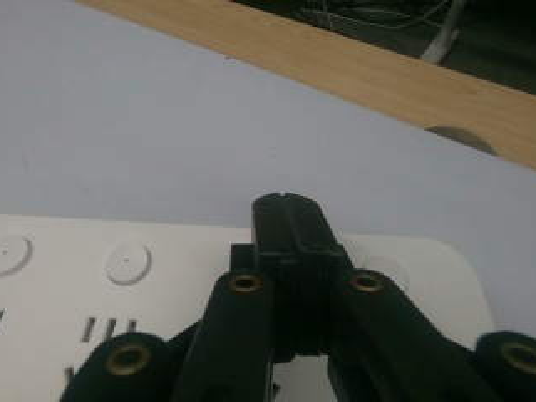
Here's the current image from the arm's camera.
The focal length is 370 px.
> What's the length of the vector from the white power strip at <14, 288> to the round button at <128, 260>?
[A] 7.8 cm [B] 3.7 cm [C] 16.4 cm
[B]
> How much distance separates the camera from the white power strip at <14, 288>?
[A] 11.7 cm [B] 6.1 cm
[A]
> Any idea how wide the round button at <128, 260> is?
1.5 cm
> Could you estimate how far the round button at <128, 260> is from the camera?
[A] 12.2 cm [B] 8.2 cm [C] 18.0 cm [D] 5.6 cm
[A]
